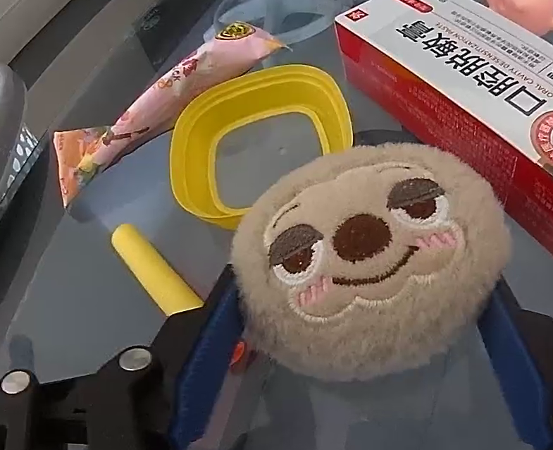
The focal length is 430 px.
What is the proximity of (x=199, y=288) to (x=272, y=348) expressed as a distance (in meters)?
0.07

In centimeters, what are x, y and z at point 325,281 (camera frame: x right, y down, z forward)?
(1.1, 1.3, 10.1)

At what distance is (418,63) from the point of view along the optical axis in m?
0.13

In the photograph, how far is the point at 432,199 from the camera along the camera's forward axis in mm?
102

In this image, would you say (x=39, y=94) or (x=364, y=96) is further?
(x=39, y=94)

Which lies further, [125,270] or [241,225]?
[125,270]

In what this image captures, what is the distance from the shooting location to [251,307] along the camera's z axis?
107 mm

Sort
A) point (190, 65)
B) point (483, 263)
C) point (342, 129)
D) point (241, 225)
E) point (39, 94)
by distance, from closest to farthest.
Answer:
point (483, 263) < point (241, 225) < point (342, 129) < point (190, 65) < point (39, 94)

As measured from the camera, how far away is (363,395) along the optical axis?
127 millimetres

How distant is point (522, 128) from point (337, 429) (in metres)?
0.11

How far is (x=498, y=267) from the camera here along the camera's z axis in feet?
0.31

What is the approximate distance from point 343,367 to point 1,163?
22.0cm

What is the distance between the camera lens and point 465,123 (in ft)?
0.41

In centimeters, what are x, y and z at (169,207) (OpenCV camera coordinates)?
(-4.9, -0.7, 19.2)

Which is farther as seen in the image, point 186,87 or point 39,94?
point 39,94

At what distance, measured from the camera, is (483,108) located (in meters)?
0.12

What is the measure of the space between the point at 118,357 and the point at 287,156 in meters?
0.11

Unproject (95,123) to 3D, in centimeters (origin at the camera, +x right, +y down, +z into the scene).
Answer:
(-11.2, -5.7, 24.1)

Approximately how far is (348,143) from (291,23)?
5.65 inches

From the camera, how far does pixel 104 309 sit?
175mm

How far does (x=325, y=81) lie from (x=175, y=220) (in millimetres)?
87

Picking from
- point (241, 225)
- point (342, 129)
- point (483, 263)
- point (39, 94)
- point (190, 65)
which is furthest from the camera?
point (39, 94)

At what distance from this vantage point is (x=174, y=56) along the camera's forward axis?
0.841 ft
